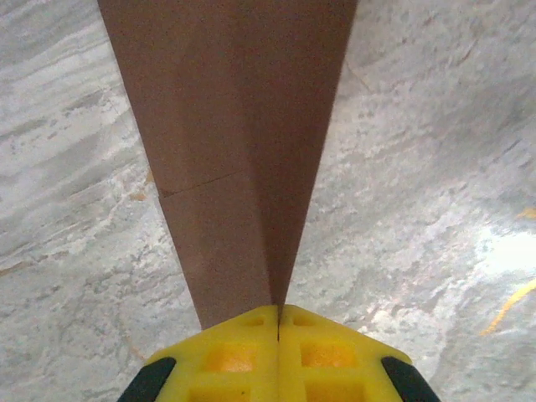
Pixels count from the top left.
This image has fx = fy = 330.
In the pointing direction, the distance still to close between the jaws and the brown paper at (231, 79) is 1.7 inches.
The up/down offset of the brown paper from the tool axis, in the tool frame, is 2.4 inches up.
Centering the tool tip on the brown paper calls for a sideways translation of 0.6 inches to the left.
